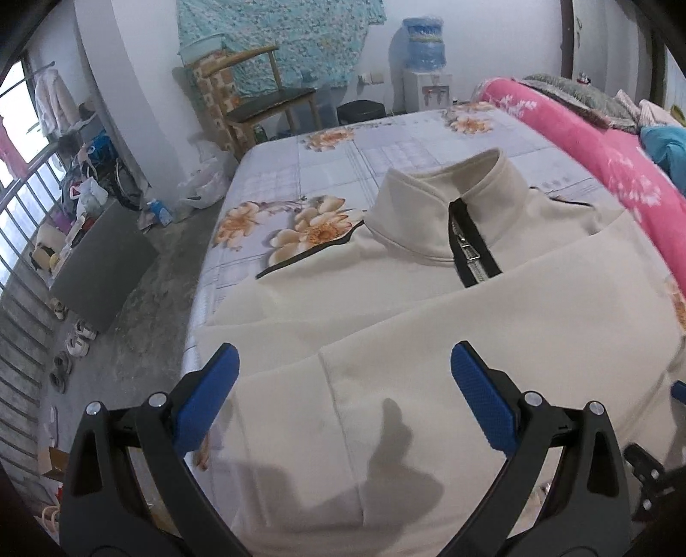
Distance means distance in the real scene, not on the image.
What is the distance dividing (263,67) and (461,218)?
1.762 meters

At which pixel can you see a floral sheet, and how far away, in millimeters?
(326, 154), 402 millimeters

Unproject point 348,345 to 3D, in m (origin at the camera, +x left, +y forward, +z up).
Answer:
(-0.003, 0.174, -0.048)

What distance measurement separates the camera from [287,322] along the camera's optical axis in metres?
0.199

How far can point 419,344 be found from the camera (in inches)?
6.61

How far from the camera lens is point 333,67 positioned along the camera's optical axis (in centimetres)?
133.1

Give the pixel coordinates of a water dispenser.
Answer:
(427, 73)

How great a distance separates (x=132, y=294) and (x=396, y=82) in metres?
2.076

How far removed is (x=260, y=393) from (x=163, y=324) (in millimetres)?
973

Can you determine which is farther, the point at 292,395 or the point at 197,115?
the point at 197,115

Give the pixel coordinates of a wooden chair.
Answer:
(266, 99)

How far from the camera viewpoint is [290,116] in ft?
4.395

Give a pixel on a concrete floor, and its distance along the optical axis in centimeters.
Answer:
[142, 309], 93.2 centimeters

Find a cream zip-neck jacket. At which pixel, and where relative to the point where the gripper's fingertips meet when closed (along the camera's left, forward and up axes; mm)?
[429, 326], offset (-59, 43, -2)

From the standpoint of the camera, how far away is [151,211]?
1.232 meters

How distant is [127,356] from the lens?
0.791 metres

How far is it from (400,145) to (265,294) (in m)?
0.323

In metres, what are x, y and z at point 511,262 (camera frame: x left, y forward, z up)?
(-0.150, 0.204, 0.010)

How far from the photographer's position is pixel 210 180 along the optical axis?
49.34 inches

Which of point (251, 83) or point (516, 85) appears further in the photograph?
point (251, 83)

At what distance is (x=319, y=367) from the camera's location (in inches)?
6.50

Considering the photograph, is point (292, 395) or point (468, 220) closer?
point (292, 395)
